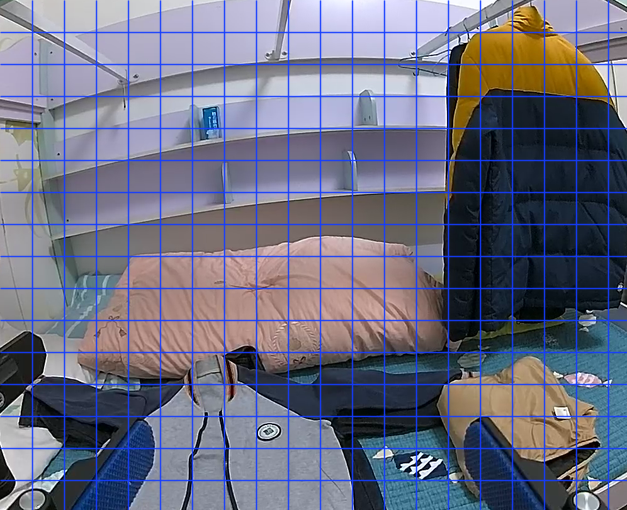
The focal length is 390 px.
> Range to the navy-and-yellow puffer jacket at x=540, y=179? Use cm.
76.6 centimeters
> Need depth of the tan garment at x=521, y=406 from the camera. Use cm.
56.2 centimeters
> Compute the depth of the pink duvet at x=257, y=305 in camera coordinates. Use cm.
93.4 centimeters
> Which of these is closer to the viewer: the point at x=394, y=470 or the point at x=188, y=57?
The point at x=394, y=470
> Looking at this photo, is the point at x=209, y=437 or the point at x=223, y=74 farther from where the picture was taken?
The point at x=223, y=74
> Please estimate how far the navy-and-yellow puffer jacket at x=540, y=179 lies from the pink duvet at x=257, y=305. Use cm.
73.6 centimeters
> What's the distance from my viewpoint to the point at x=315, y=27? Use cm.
131.6 centimeters
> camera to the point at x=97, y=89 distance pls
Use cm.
123.7 centimeters
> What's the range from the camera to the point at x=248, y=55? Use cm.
130.6 centimeters
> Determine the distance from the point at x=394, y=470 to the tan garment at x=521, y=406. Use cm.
24.8 centimeters
